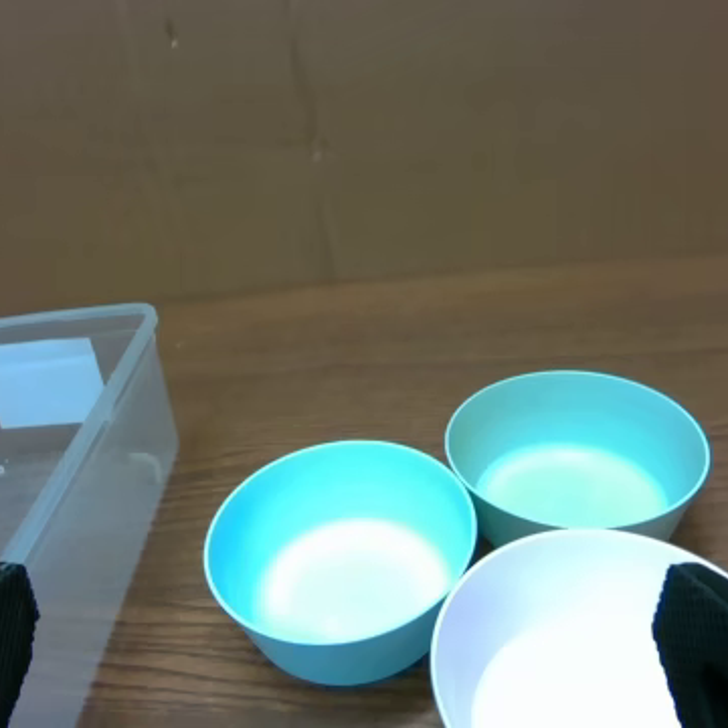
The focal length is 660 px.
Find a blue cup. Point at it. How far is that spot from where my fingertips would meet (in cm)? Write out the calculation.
Where the fingertips would meet: at (334, 602), depth ≈ 9.5 cm
Blue cup: at (344, 528), depth ≈ 34.2 cm
Forward = object depth - fingertip depth = 34.2 - 9.5 = 24.7 cm
Right of the fingertips ≈ 0.5 cm
Down from the fingertips ≈ 5.2 cm
Total distance = √(forward² + right² + down²) = √(24.7² + 0.5² + 5.2²) = 25.2 cm
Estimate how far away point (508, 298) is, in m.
0.556
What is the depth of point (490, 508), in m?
0.293
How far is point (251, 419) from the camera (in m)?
0.460
